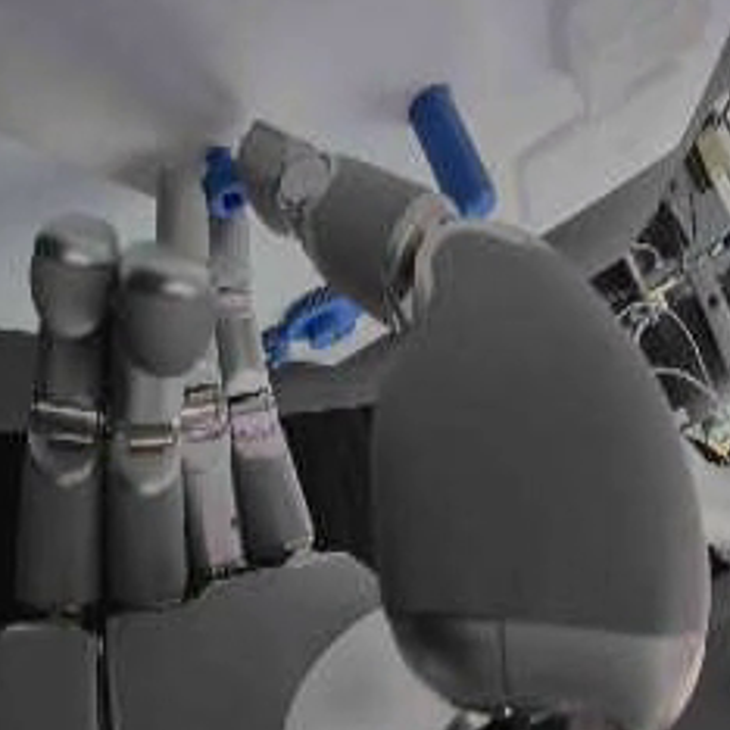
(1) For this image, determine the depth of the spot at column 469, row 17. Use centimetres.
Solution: 11.8 centimetres
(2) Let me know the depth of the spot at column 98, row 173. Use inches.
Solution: 4.0 inches
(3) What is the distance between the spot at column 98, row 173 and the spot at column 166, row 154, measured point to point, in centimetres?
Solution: 2.2 centimetres
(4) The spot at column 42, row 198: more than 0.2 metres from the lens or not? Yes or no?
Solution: No
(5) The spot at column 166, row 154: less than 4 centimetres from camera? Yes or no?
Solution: No
